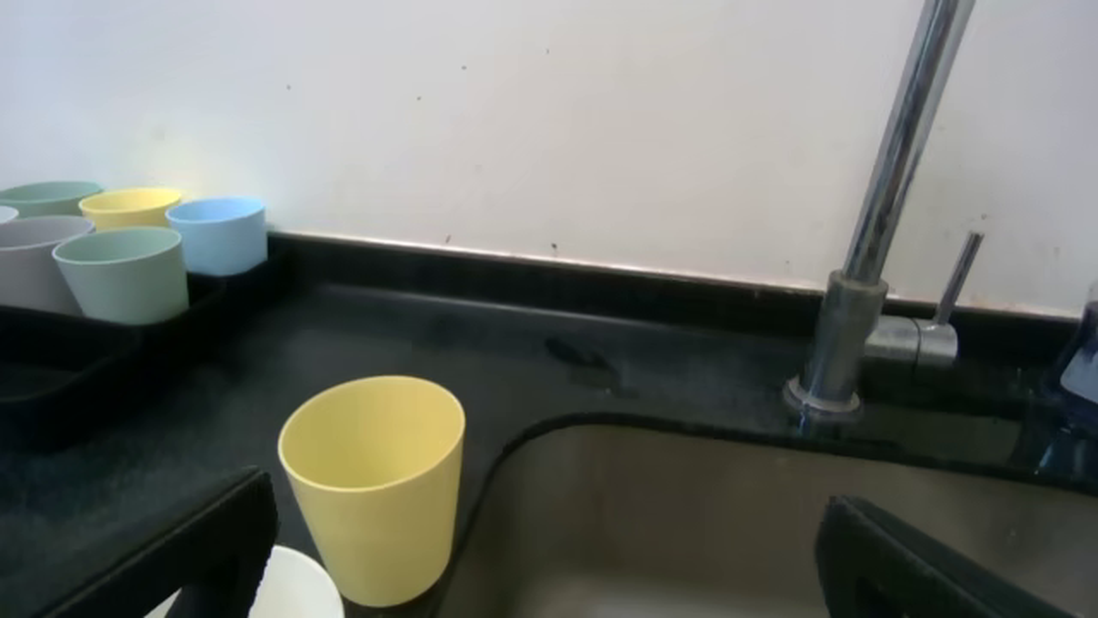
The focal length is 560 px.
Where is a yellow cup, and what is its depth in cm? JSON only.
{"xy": [371, 438], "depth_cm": 27.5}
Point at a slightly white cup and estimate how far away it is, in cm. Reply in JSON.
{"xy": [295, 594], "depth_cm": 25.2}
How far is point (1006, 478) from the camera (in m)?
0.347
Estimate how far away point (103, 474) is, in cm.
32.0
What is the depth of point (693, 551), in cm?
39.6
